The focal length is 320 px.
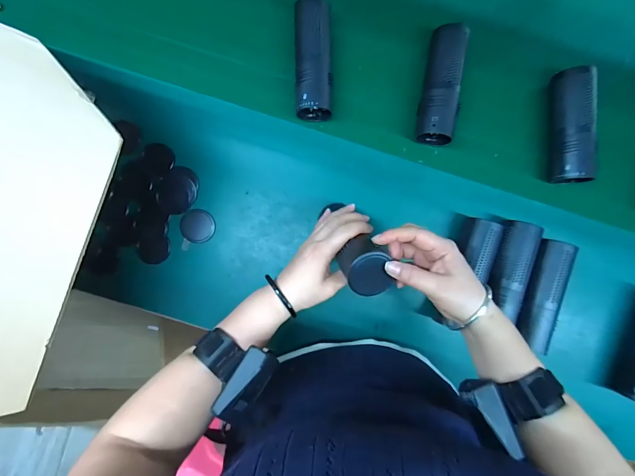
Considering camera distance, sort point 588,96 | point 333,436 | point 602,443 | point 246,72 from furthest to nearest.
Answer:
1. point 246,72
2. point 588,96
3. point 602,443
4. point 333,436

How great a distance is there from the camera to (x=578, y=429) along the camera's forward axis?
28.9 centimetres

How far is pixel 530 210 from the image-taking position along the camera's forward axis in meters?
0.47

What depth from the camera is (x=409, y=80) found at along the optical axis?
0.51m

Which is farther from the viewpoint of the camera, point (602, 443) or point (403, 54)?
point (403, 54)

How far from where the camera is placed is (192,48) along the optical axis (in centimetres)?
86.3

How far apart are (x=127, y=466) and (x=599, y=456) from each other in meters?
0.39

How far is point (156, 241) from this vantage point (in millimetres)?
501

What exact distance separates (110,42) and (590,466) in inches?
41.06

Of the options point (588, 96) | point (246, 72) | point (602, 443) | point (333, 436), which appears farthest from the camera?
point (246, 72)

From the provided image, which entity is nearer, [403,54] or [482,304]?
[482,304]

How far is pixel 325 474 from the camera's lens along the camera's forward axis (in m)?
0.17

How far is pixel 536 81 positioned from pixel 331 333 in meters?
0.53

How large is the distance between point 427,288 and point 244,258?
0.29 m

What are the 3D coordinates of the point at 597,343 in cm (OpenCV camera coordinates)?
(43.6, 16.4, 50.3)

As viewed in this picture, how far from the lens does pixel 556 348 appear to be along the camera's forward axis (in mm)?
525

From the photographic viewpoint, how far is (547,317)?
46.5cm

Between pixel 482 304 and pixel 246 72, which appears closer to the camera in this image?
pixel 482 304

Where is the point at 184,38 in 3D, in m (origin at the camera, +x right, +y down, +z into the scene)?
(-0.348, -0.522, 0.842)

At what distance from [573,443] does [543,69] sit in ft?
1.76

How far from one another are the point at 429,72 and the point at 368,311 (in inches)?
14.67

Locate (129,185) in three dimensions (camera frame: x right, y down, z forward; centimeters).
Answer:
(-28.8, -8.0, 49.5)

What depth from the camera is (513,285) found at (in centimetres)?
45.7
